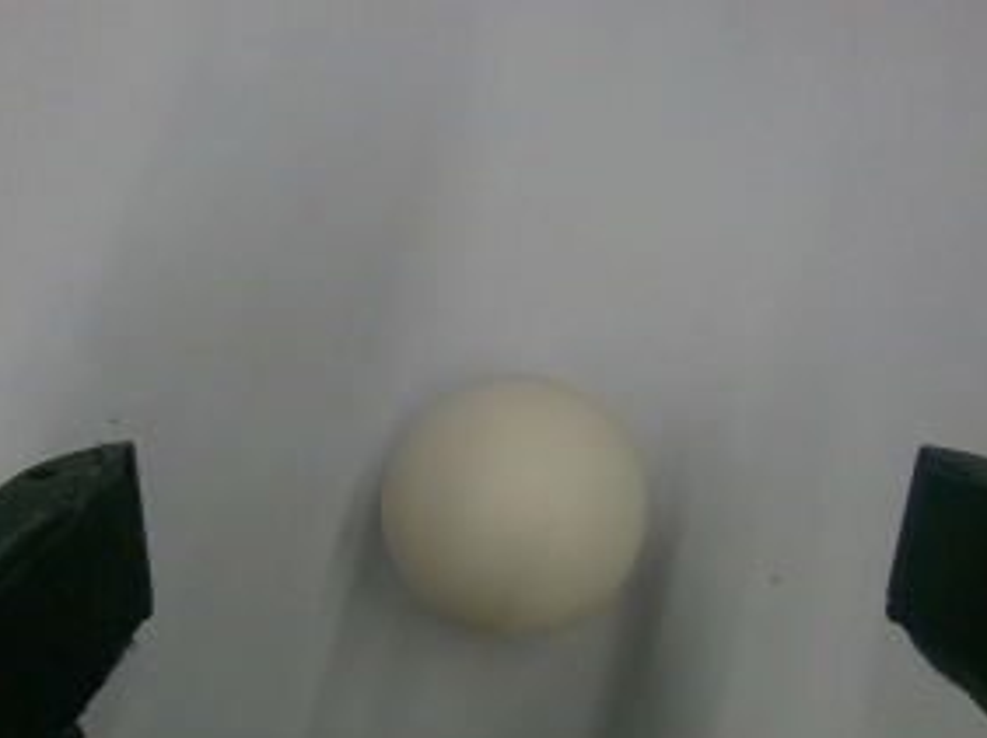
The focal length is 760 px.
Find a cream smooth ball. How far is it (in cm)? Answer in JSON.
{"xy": [516, 494], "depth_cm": 10.5}
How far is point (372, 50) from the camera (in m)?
0.16
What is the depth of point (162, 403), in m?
0.15
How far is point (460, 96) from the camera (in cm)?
16.0
